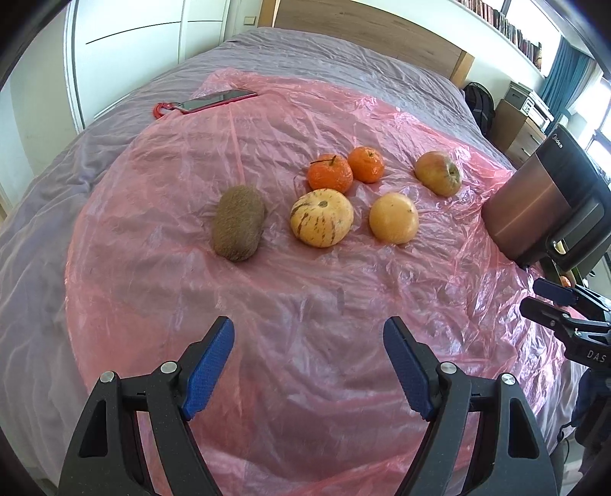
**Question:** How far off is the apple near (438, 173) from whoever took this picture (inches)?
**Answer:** Looks like 10.6 inches.

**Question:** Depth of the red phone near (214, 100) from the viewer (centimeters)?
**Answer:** That's 33.5 centimeters.

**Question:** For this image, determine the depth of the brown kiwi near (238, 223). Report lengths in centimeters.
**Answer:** 17.6 centimeters.

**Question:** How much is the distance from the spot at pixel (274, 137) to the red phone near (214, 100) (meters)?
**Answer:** About 0.206 meters apart.

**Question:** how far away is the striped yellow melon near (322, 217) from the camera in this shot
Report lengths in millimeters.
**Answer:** That's 185 millimeters.

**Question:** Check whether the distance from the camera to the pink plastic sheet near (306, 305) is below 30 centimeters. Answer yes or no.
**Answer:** yes

